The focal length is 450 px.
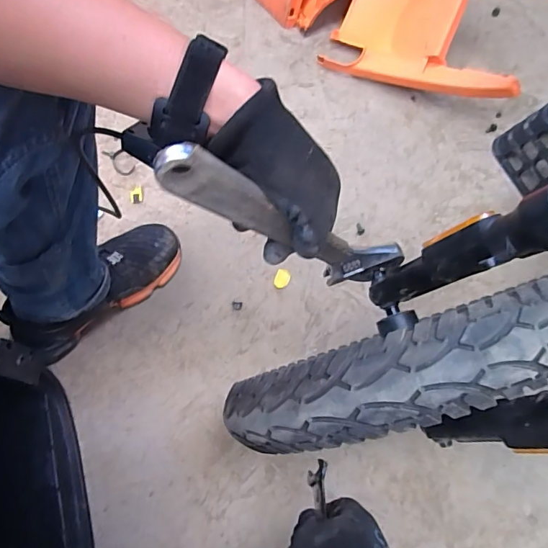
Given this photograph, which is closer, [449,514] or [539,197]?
[539,197]

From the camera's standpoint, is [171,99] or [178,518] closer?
[171,99]

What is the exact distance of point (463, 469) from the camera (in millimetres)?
586

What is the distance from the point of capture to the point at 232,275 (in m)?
0.706

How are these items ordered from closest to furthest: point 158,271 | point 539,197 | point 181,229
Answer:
1. point 539,197
2. point 158,271
3. point 181,229

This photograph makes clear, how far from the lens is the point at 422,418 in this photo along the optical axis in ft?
0.928

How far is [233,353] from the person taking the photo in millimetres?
663

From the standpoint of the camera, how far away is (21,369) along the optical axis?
1.712ft

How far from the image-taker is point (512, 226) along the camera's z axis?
33.3cm

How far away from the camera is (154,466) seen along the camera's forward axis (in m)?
0.590

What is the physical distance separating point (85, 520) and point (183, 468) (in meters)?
0.133

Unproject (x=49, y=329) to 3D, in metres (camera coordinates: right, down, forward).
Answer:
(-0.290, 0.071, 0.571)

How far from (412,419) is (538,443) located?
0.147m

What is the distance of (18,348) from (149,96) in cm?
38.8

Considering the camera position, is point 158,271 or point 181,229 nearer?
point 158,271

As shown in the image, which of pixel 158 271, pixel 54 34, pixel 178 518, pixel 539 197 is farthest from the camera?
pixel 158 271

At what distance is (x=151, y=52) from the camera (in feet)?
0.850

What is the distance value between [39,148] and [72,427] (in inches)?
16.87

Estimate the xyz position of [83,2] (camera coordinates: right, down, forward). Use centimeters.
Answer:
(-10.5, -14.9, 24.3)

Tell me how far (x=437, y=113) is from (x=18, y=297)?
2.525ft

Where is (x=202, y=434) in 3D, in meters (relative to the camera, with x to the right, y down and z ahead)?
(-0.098, 0.220, 0.613)

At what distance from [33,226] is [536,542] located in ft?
2.302

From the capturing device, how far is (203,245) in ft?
2.360
